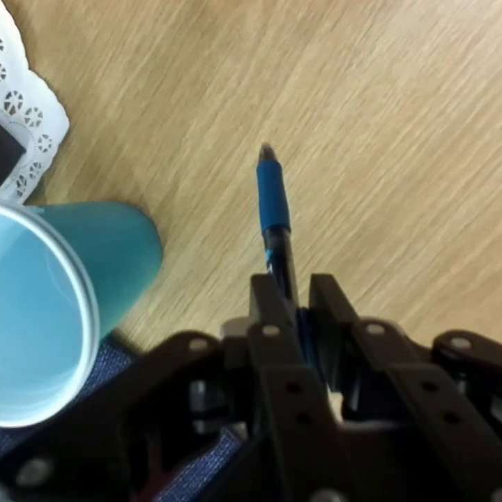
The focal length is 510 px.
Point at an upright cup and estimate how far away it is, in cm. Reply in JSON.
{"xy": [24, 310], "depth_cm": 28.0}
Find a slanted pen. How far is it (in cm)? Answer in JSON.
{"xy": [273, 198], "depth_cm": 19.2}
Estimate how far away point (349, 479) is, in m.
0.073
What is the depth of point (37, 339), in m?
0.269
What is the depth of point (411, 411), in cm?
9.1
